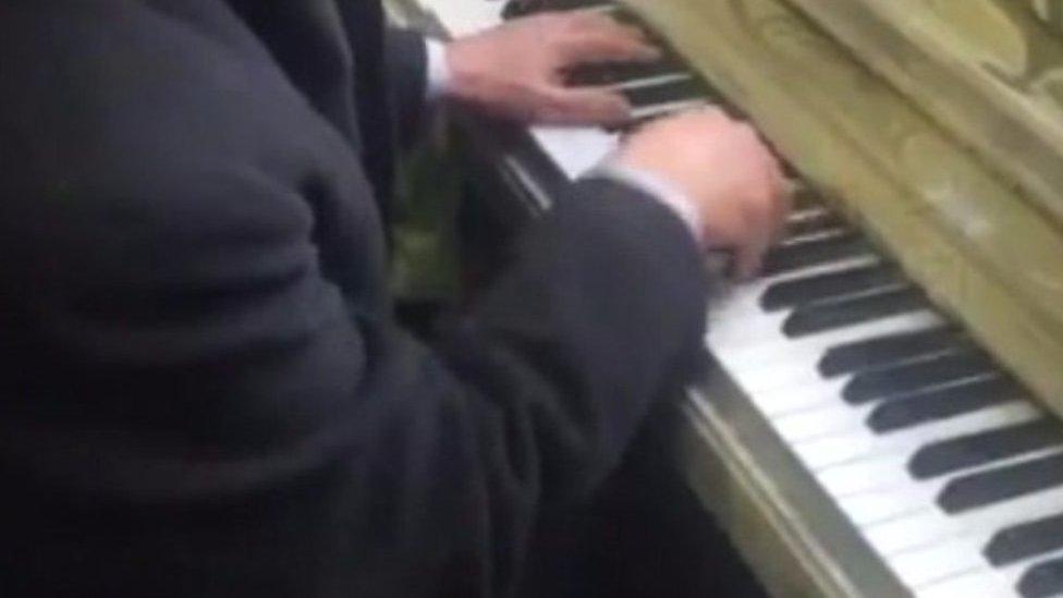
> Along the viewing direction, how far away is the black piano key at [915, 376] (feet)? Format: JSON
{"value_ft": 6.7}
> Does the white shirt cuff at [655, 192] sit beyond the 2.8 feet mark from the camera? Format: JSON
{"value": true}
> Find the distance between the white piano key at [911, 436] and the camera. In feet, please. Format: JSON
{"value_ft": 6.5}
